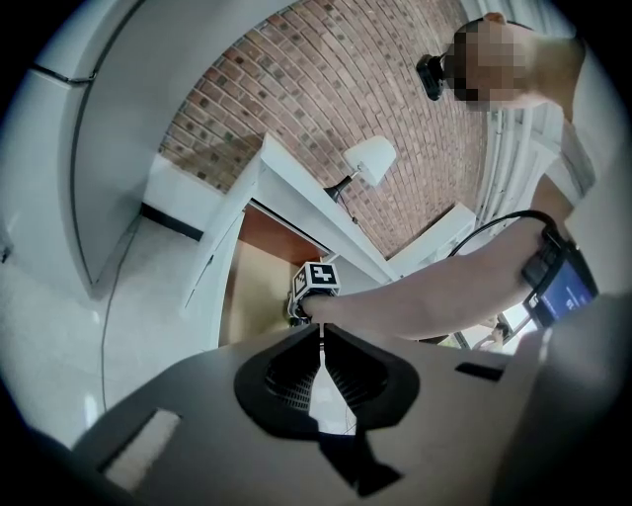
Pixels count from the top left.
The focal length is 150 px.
farther from camera: the white lamp at (x=370, y=159) or the point at (x=389, y=226)? the point at (x=389, y=226)
Find out if the point at (x=224, y=139) is farther than 20 cm from the camera
(Y/N) Y
Guess how far the point at (x=406, y=211) is from the lens. (in centimeters) roughly 130.0 cm
Quick check: how far is the white lamp at (x=370, y=159) from the point at (x=191, y=161)? (in centimeters) roughly 83.4 cm
distance camera the point at (x=191, y=161)
(in centimeters) roughly 52.6 cm
